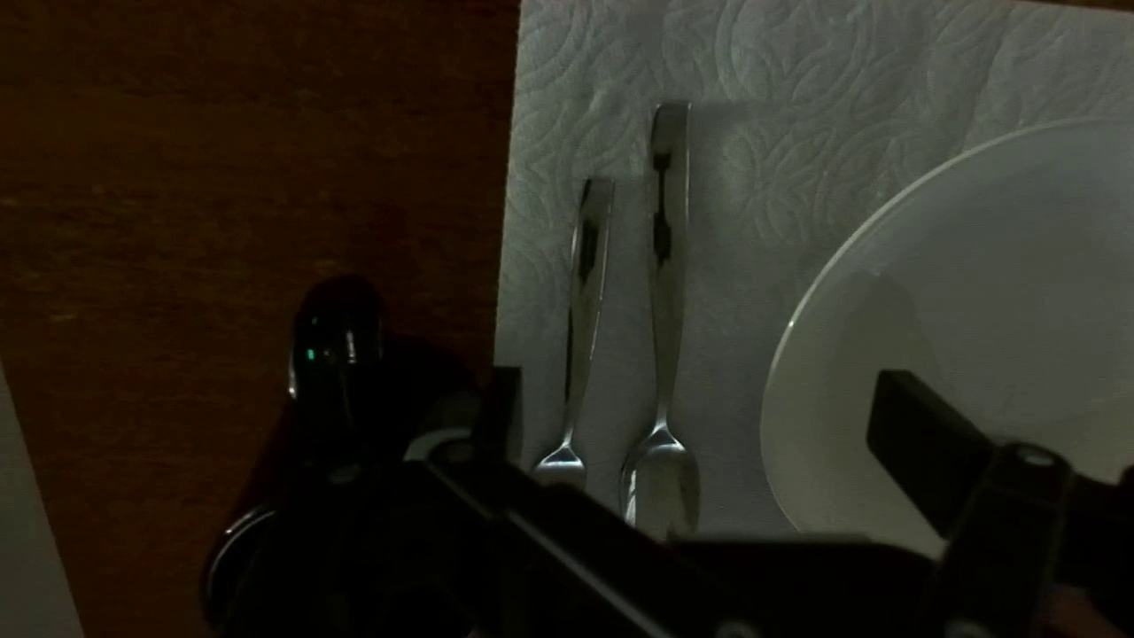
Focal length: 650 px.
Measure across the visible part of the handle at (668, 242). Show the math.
Real size ≈ 12.7 cm
Edges: (667, 412), (669, 103)
Size in pixels = √((669 - 667)² + (412 - 103)²) = 309 px
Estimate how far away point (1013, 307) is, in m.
0.278
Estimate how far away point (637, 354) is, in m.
0.271
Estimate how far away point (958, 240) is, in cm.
25.6
